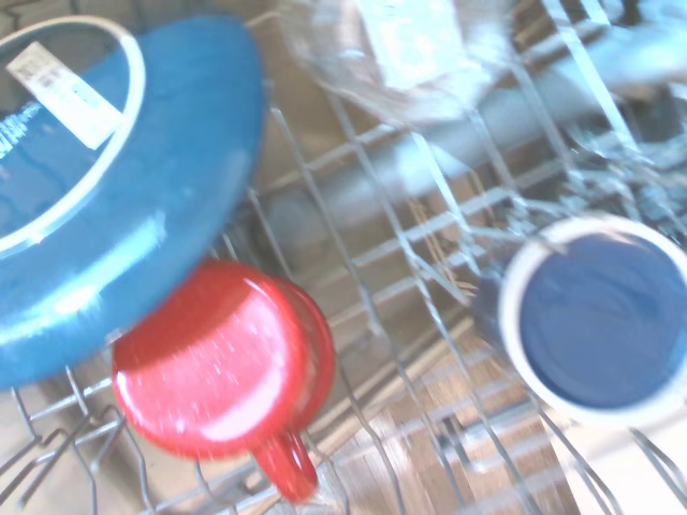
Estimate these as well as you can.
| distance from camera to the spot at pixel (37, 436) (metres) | 0.38 |
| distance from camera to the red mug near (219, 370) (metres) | 0.26 |
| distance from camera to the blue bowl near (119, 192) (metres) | 0.24 |
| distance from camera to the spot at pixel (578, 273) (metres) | 0.28 |
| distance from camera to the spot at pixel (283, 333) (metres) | 0.27 |
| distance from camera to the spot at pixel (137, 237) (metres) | 0.23 |
